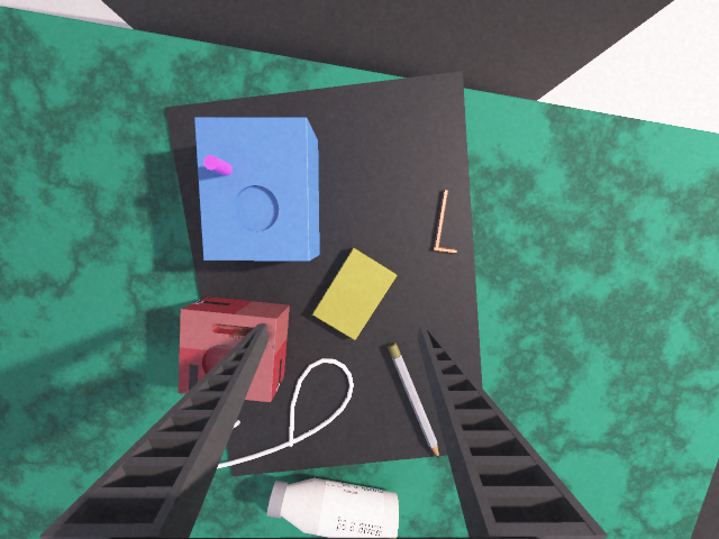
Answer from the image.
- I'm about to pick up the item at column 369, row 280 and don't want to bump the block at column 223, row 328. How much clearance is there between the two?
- 2.5 cm
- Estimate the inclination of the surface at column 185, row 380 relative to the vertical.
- 90 deg
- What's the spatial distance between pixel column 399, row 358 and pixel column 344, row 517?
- 16.0 cm
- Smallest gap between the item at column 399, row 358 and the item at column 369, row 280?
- 3.2 cm
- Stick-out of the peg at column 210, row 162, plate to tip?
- 2.3 cm
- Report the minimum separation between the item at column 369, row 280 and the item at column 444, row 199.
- 4.3 cm
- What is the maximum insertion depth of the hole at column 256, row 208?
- 0.4 cm
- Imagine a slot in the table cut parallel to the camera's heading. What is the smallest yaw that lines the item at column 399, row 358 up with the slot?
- 24 deg
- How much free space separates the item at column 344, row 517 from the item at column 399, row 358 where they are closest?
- 5.7 cm
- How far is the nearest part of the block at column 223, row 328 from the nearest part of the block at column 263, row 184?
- 4.6 cm
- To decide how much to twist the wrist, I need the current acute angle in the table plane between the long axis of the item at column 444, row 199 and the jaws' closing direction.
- 82 deg
